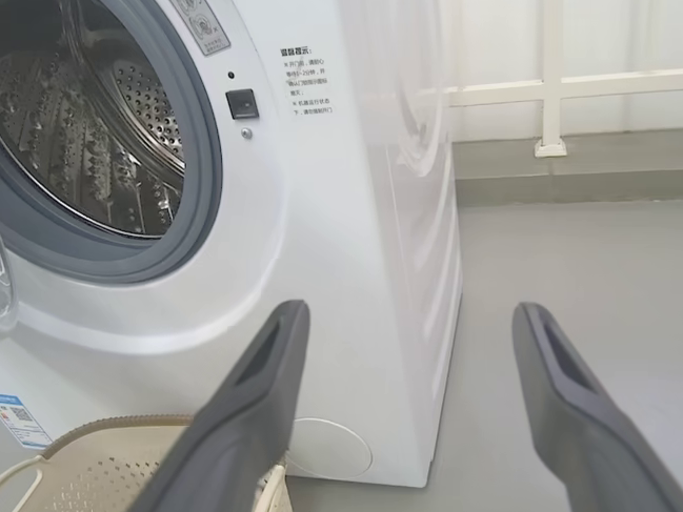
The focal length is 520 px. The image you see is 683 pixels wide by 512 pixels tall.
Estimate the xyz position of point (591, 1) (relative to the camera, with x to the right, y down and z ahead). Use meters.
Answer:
(0.504, -0.514, 0.974)

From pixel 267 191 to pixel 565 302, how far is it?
57.6cm

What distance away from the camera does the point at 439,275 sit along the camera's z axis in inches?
25.35

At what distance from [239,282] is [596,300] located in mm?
581

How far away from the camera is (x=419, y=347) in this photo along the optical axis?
51.6 cm

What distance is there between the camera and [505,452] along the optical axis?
1.959ft

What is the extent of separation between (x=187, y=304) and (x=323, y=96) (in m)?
0.27

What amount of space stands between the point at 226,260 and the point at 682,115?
1104 mm

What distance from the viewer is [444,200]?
68.1cm

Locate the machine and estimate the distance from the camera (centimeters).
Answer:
(354,65), 33.6 centimeters

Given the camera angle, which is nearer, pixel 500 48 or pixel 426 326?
pixel 426 326

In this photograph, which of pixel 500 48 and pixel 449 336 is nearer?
pixel 449 336

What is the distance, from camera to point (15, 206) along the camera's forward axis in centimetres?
55.7

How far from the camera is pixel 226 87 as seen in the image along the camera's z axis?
38.6 centimetres

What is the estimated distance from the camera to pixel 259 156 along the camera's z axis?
1.341 feet

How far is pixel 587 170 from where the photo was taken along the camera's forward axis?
40.50 inches

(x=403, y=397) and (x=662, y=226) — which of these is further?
(x=662, y=226)

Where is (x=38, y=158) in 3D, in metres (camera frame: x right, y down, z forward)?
(-0.343, -0.112, 0.617)
